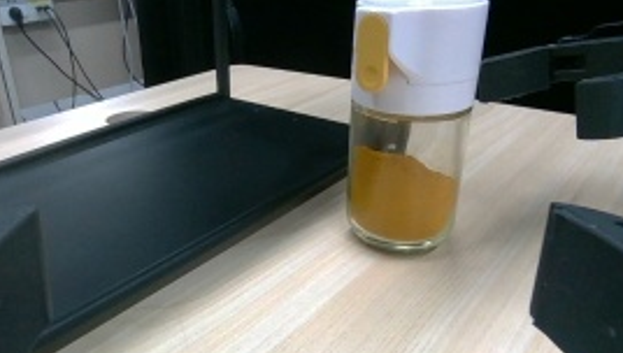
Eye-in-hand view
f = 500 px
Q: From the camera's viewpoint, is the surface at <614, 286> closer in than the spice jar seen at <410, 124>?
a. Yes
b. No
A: a
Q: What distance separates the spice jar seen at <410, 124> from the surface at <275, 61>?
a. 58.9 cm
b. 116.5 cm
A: b
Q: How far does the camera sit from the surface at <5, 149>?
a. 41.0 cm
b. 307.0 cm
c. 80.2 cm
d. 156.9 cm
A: a
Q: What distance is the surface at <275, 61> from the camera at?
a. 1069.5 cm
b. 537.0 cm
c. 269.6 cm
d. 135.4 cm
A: d
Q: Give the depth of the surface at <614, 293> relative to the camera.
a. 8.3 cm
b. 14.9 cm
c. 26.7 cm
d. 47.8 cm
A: a
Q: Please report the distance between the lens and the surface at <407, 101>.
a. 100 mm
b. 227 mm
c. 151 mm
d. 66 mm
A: b
